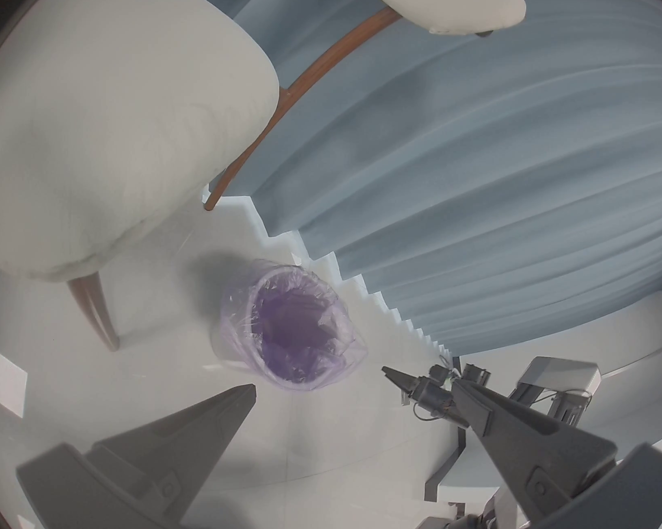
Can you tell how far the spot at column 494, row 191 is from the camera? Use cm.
About 52.5 cm
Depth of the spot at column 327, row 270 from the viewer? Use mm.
About 895 mm
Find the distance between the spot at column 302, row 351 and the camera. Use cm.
About 37.2 cm
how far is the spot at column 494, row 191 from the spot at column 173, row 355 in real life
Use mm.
About 966 mm
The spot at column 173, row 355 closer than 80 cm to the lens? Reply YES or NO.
YES
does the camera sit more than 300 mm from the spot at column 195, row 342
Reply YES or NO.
YES
